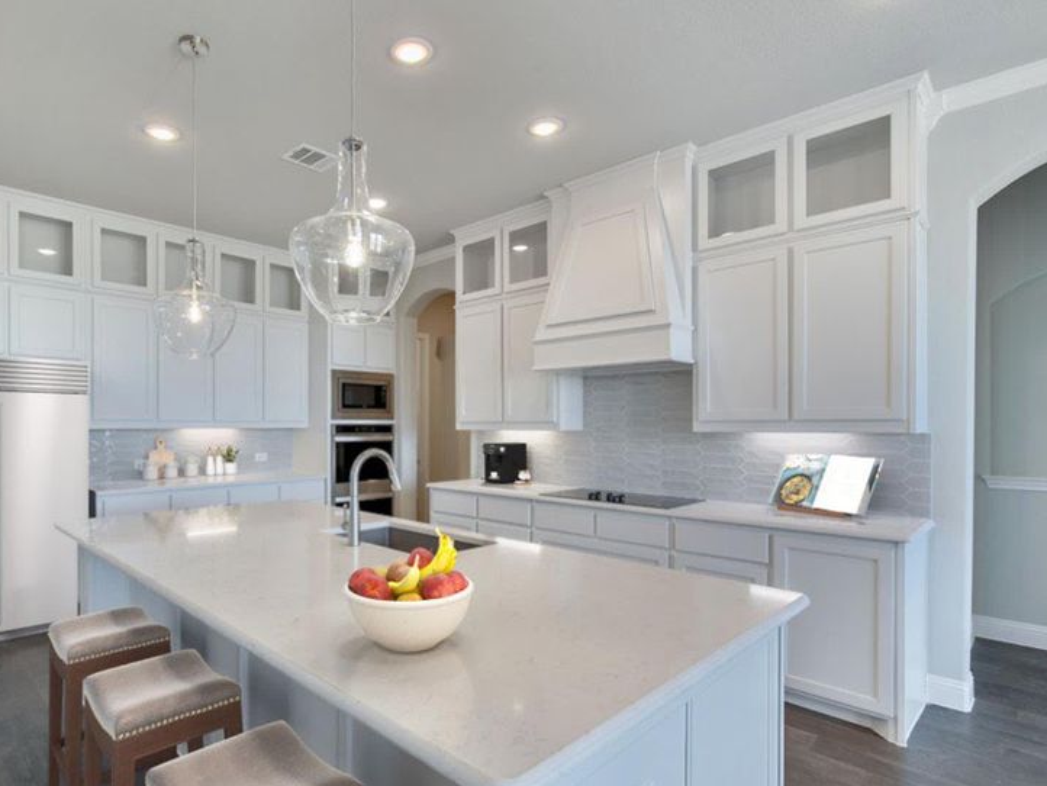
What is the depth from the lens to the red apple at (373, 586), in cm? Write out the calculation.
Edges: (347, 582), (393, 593)
Physical size across the line of sight ≈ 9.5 cm
Size in pixels = sqrt((393 - 347)^2 + (593 - 582)^2) = 47 px
Focal length ≈ 600 px
Distance = focal length * physical size / size in pixels = 600 * 9.5 / 47 = 121.3 cm
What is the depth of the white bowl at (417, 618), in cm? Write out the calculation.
Edges: (346, 599), (473, 594)
Physical size across the line of sight ≈ 24.1 cm
Size in pixels = sqrt((473 - 346)^2 + (599 - 594)^2) = 127 px
Distance = focal length * physical size / size in pixels = 600 * 24.1 / 127 = 113.9 cm
